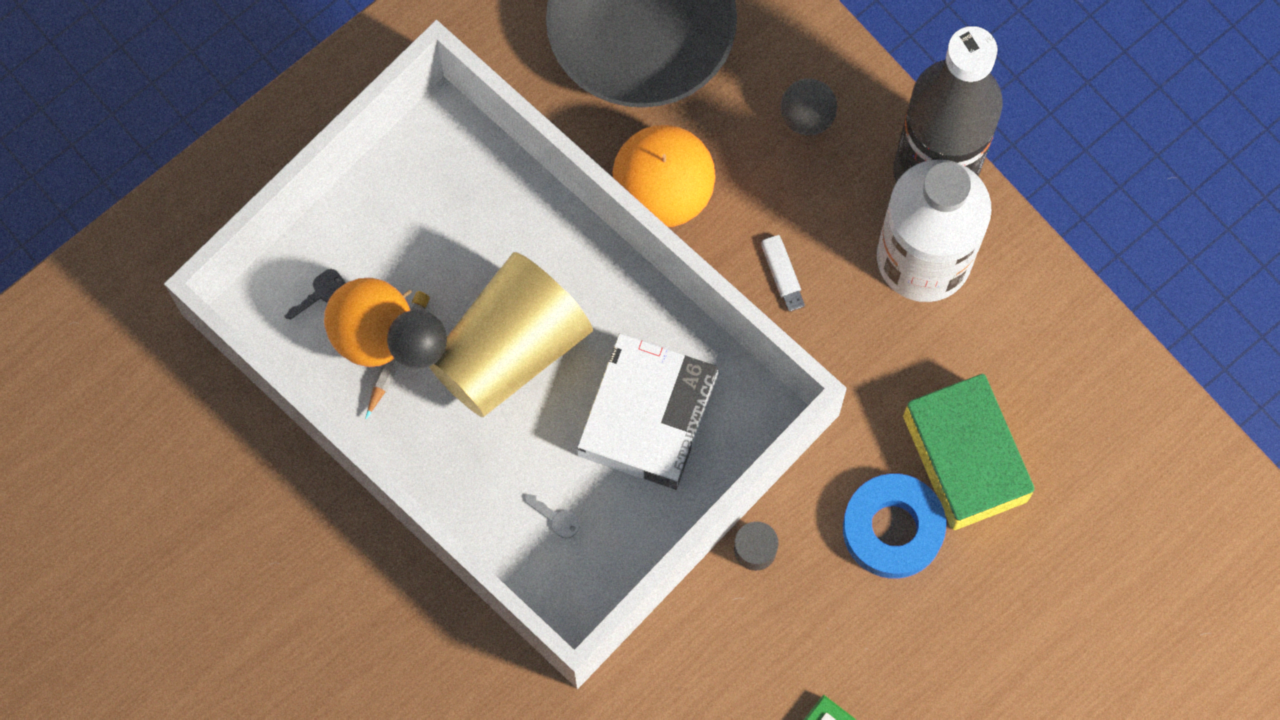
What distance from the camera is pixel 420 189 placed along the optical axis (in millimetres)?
1984

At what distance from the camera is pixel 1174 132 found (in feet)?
9.097

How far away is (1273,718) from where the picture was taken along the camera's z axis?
188.9 cm

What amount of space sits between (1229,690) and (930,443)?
25.9cm

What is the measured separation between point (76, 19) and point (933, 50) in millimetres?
850

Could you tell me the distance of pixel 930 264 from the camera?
6.171 feet

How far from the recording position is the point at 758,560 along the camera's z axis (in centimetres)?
189.3

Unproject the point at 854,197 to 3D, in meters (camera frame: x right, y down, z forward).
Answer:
(0.151, -0.114, 1.985)

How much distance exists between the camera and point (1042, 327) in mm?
1960

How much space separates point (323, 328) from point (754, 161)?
1.063 feet

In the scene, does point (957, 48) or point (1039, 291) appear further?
point (1039, 291)

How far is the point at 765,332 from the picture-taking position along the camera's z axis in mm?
1882

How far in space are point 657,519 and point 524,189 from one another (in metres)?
0.254

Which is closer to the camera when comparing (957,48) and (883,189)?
(957,48)

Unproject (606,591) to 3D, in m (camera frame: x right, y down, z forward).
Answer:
(-0.023, 0.156, 1.909)

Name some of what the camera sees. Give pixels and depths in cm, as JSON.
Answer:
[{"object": "ball", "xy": [417, 339], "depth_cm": 186.4}, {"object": "key", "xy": [321, 291], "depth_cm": 196.0}]

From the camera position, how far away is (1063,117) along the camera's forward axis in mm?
2777
